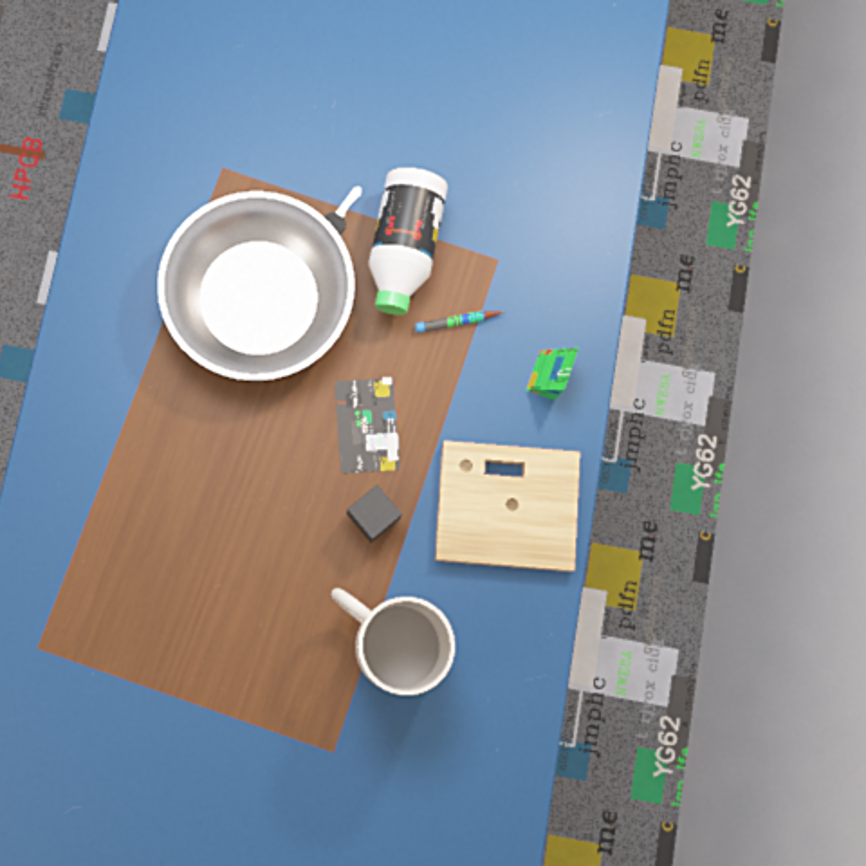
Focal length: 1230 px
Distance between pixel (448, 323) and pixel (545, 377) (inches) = 4.0 inches
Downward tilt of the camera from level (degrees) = 78°
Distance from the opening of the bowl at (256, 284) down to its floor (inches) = 1.6 inches
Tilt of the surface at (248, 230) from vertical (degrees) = 57°
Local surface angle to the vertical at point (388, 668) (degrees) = 90°
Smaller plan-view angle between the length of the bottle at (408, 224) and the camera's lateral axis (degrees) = 79°
